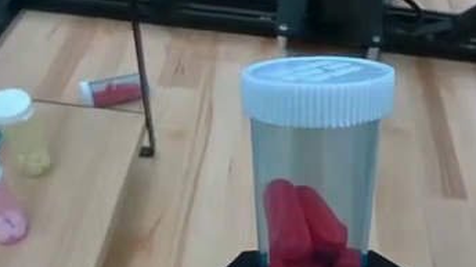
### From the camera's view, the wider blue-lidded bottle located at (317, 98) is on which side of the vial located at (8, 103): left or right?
right

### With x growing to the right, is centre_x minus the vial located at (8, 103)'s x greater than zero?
yes

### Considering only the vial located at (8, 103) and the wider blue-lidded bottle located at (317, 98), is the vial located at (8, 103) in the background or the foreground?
the background

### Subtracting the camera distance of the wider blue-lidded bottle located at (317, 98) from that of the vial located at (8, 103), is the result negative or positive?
positive

